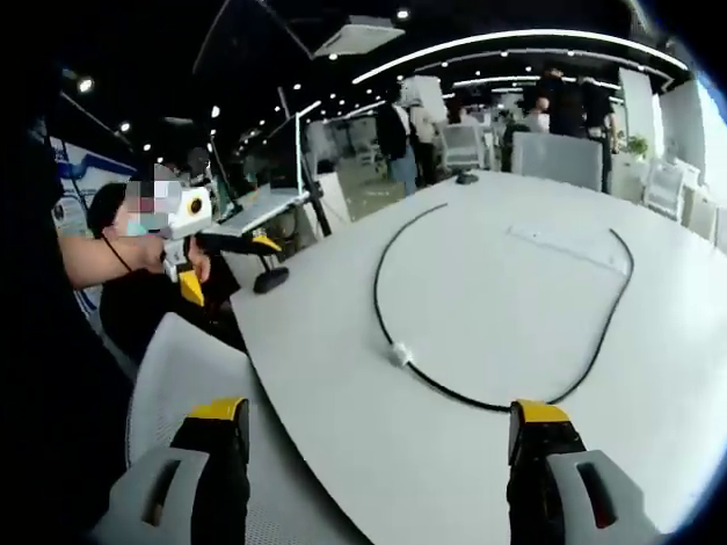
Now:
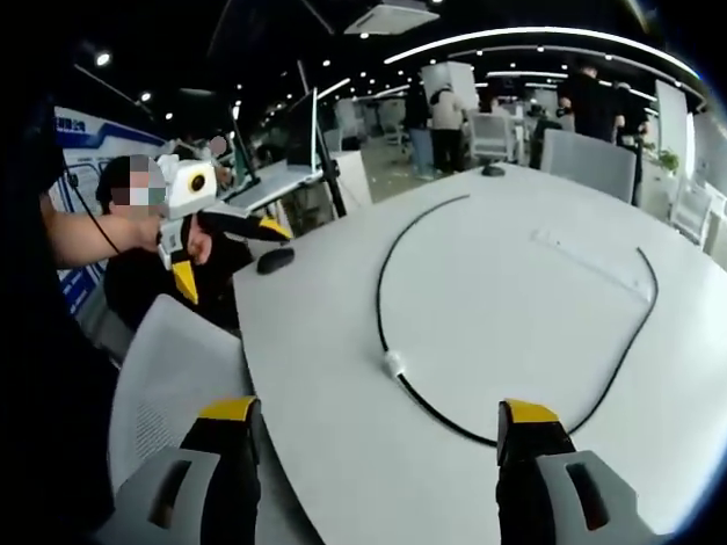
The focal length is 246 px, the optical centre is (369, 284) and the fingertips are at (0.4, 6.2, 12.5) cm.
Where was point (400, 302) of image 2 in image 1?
[397, 301]
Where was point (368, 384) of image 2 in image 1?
[377, 374]
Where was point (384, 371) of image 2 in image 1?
[393, 361]
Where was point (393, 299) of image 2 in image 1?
[390, 300]
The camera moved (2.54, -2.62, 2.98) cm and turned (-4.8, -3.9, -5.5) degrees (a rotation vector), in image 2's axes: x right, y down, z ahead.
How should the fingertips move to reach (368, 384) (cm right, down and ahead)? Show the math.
In image 1: (377, 374)
Lens distortion: small
With the camera's turn undone = (377, 374) rotated by (4.8, 3.9, 5.5) degrees = (386, 353)
Disparity in y = 353 - 384 = -31 px
Pixels from centre = 353 - 284 = 69 px
Depth = (focal length * move down - pixels from centre * move ahead) / disparity = (246 * (-2.62) - 69 * 2.98) / (-31) = (-644.52 - 205.62) / (-31) = -850.14 / (-31) = 27.4 cm
Right of the camera ~ -0.1 cm
Down from the camera ~ 11.8 cm
Offset = (right, down, depth) - fingertips = (-0.1, 11.8, 27.4) - (0.4, 6.2, 12.5) = (-0.5, 5.6, 14.9) cm
Would closing now pinch that exact spot? no
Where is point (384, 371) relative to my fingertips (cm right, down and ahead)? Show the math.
In image 1: (393, 361)
Lens distortion: small
With the camera's turn undone = (393, 361) rotated by (4.8, 3.9, 5.5) degrees = (403, 342)
Disparity in y = 342 - 371 = -29 px
Pixels from centre = 342 - 284 = 58 px
Depth = (focal length * move down - pixels from centre * move ahead) / disparity = (246 * (-2.62) - 58 * 2.98) / (-29) = (-644.52 - 172.84) / (-29) = -817.36 / (-29) = 28.2 cm
Right of the camera ~ 1.9 cm
Down from the camera ~ 10.3 cm
Offset = (right, down, depth) - fingertips = (1.9, 10.3, 28.2) - (0.4, 6.2, 12.5) = (1.5, 4.1, 15.7) cm
Would closing now pinch that exact spot? no
